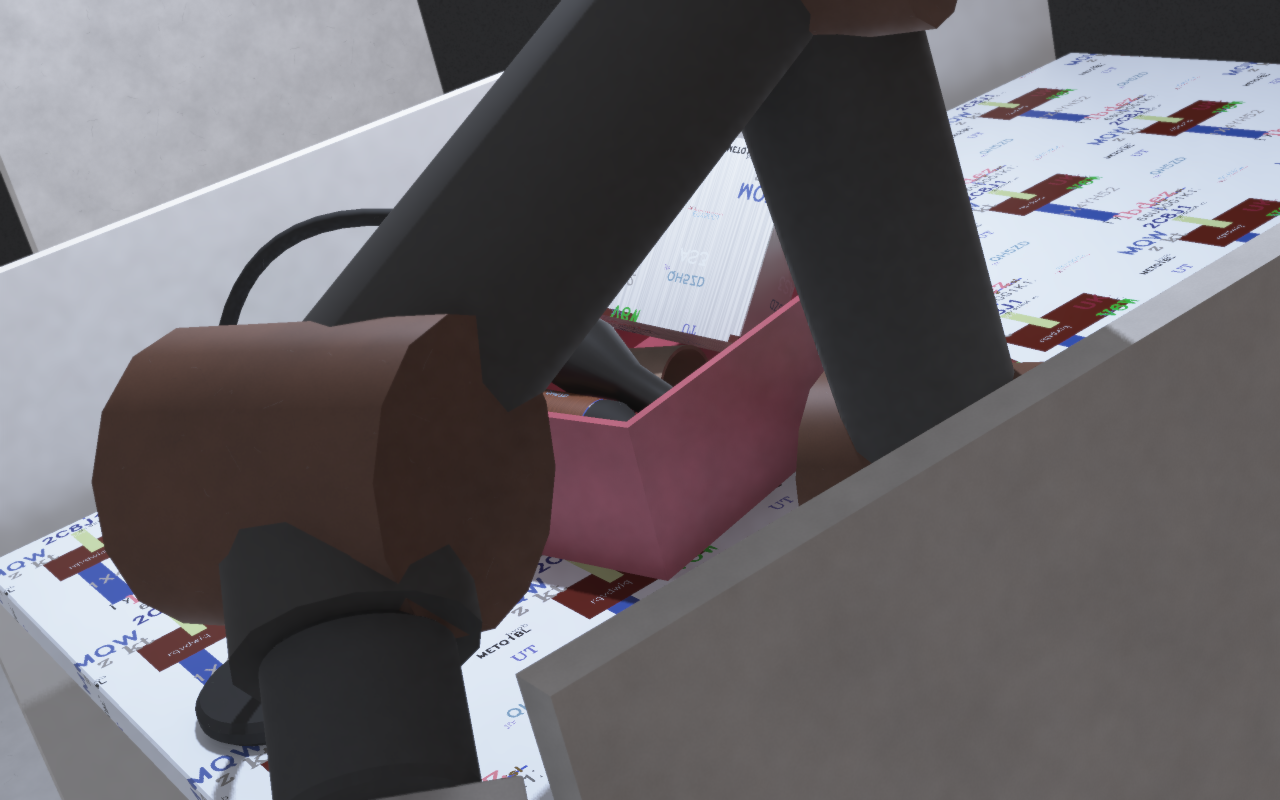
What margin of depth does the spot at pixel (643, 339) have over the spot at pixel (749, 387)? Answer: 1.2 feet
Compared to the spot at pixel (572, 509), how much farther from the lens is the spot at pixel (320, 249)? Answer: 1.4 feet
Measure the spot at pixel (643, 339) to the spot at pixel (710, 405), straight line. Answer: 1.3 feet
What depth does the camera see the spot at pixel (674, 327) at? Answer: 4.4 feet
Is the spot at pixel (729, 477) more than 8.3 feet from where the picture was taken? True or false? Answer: false
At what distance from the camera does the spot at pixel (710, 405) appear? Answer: 4.0 feet
